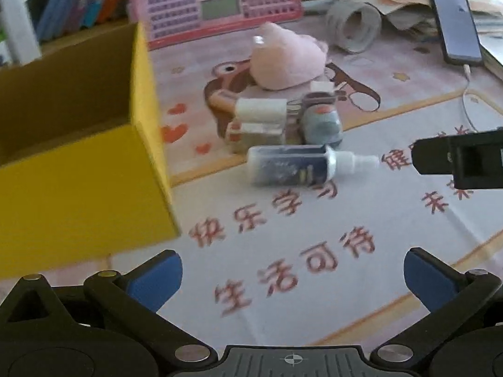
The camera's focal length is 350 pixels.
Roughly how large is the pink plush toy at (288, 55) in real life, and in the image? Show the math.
True size ≈ 7.5 cm
Endpoints: (276, 90), (296, 33)
Size in the image = √((296 − 276)² + (90 − 33)²) = 60 px
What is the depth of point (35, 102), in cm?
31.7
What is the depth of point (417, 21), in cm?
54.1
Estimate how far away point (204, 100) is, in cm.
42.6
